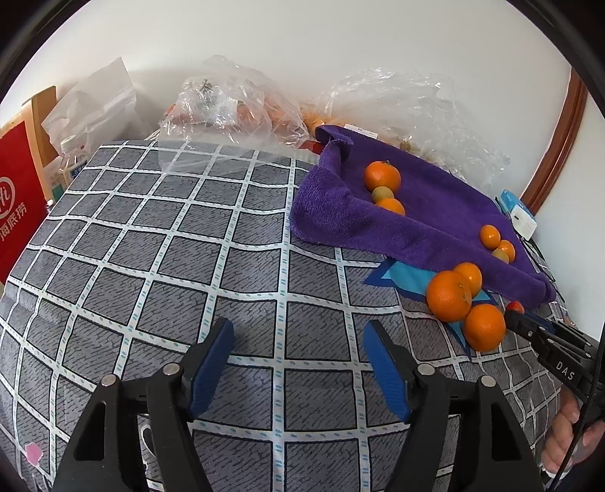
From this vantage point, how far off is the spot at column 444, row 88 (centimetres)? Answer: 31.1 cm
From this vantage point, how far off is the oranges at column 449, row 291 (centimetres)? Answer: 13.9 cm
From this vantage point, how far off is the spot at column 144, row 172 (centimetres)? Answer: 18.5 cm
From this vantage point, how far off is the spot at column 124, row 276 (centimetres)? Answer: 11.7 cm
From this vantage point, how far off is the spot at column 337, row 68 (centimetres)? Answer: 32.0 cm
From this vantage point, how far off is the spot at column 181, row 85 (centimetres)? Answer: 33.0 cm
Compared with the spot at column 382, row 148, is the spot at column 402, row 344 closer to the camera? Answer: yes
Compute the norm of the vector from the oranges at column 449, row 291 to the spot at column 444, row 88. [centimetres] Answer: 46.8 cm
